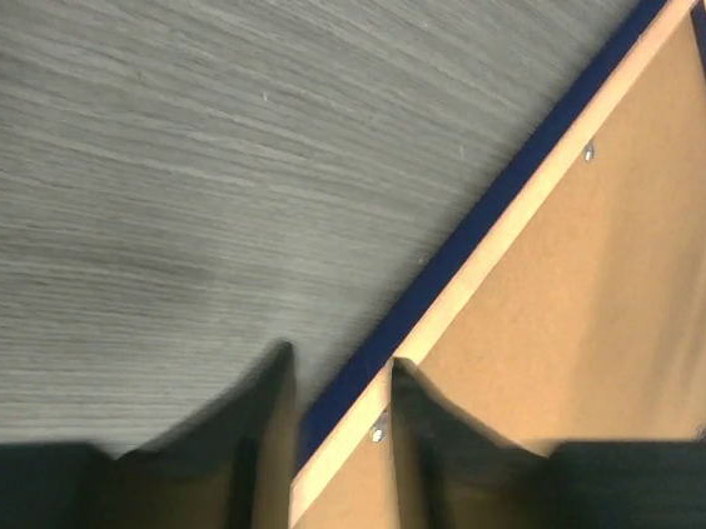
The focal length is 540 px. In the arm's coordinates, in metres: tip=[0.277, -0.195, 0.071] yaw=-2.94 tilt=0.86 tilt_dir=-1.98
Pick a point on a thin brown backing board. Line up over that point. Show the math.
Thin brown backing board: pixel (593, 344)
Where the gripper would land: (252, 322)
Error right in the image ≈ 0.212 m
Error up in the image ≈ -0.040 m
Image right, in the arm's axes = (cos(yaw), sin(yaw)) = (cos(-2.94), sin(-2.94)) = (-0.980, -0.200)
Image up, in the arm's axes = (-sin(yaw), cos(yaw)) = (0.200, -0.980)
Move = error right × image right + error up × image up = 0.212 × (-0.980, -0.200) + (-0.040) × (0.200, -0.980) = (-0.216, -0.003) m
Target = tip + move = (0.277, -0.195) + (-0.216, -0.003) = (0.061, -0.198) m
Distance to move = √((-0.216)² + (-0.003)²) = 0.216 m
Lined up before the move (within 0.02 m)? 0.216 ≥ 0.02, so no
